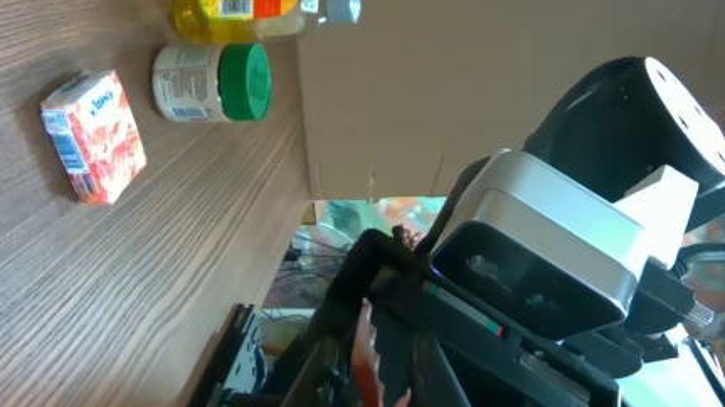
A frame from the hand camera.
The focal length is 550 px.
Input: Can you estimate how far the spot at pixel (x=207, y=281) is from the spot at pixel (x=636, y=46)? Answer in inches. Just the number.
Output: 27.8
Input: What depth would a depth sensor at the camera report for the spot at pixel (x=636, y=46)? Answer in inches. Just the number.
Output: 31.9
Input: How far is the spot at pixel (x=204, y=132) away from the spot at pixel (x=138, y=47)? Answer in inches. Just the number.
Output: 5.3
Input: Please determine how far apart the spot at pixel (x=567, y=320) and the spot at pixel (x=520, y=52) are. Answer in inches. Just the number.
Output: 30.6
